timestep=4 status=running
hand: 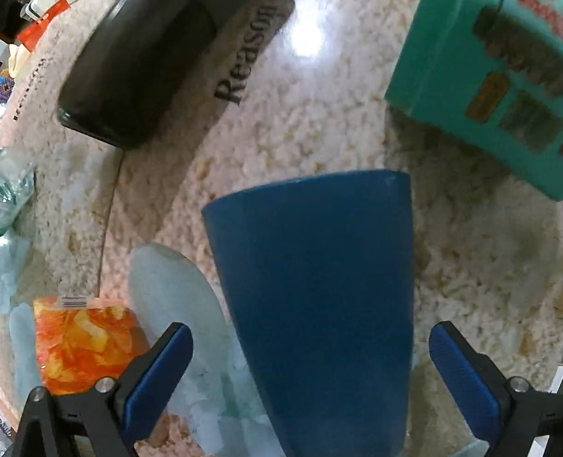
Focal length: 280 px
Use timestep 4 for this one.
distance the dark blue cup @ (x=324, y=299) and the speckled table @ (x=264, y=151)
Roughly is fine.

100 millimeters

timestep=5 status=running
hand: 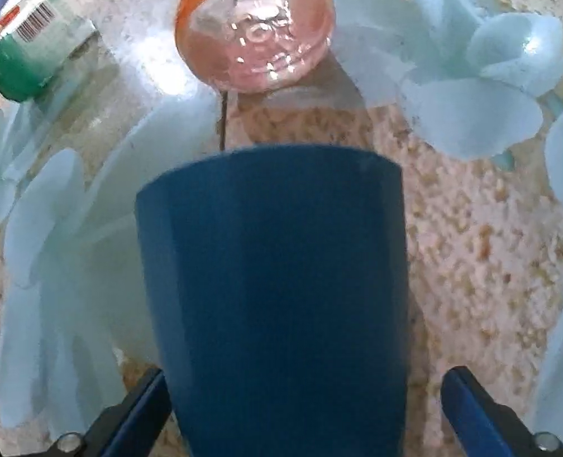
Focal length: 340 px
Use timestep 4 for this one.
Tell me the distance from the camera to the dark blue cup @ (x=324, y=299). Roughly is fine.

75 millimeters

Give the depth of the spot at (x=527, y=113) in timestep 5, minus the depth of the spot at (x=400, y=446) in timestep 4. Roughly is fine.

40 millimeters

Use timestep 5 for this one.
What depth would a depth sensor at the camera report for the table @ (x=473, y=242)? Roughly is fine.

121 millimeters

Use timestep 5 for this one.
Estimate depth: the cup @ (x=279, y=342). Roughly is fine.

59 millimeters

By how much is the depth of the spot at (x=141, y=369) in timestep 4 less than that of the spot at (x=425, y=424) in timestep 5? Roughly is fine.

30 millimeters

